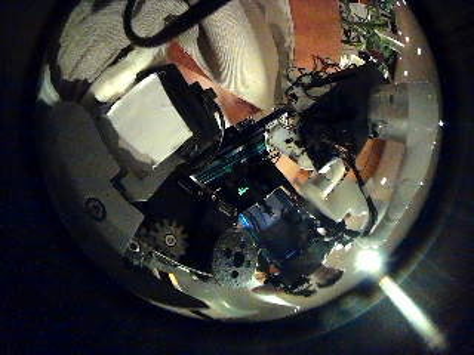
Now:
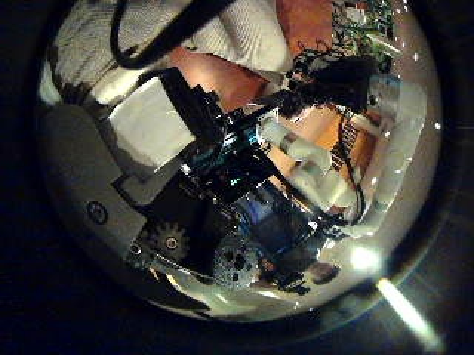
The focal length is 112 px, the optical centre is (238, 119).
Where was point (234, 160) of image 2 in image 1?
[243, 169]
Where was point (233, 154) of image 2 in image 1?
[241, 163]
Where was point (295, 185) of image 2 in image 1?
[305, 196]
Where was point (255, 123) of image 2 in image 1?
[264, 131]
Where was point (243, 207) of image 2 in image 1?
[251, 212]
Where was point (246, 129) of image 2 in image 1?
[254, 137]
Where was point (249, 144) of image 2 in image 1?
[257, 153]
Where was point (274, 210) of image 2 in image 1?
[283, 216]
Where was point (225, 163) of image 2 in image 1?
[234, 171]
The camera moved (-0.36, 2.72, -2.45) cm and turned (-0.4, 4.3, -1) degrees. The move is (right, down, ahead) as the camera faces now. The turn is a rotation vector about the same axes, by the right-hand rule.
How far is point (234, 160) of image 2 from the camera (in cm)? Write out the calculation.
Same point in image 1: (243, 169)
Lens distortion: small
With the camera's turn undone = (243, 169) rotated by (0.4, -4.3, 1) degrees = (234, 168)
Parallax in y = 168 - 160 = 8 px, too small to triangulate
Depth by eye ≈ 51.4 cm
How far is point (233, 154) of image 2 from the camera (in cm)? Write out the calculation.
Same point in image 1: (241, 163)
Lens distortion: small
With the camera's turn undone = (241, 163) rotated by (0.4, -4.3, 1) degrees = (232, 162)
Parallax in y = 162 - 154 = 8 px, too small to triangulate
Depth by eye ≈ 49.8 cm
